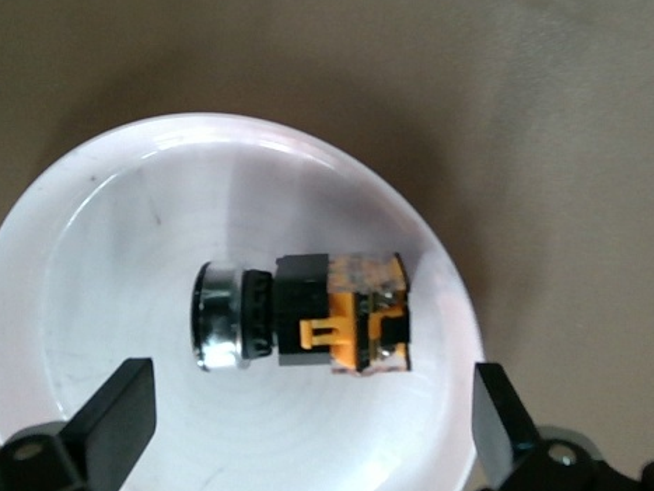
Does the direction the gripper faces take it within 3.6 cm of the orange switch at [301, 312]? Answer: Yes.
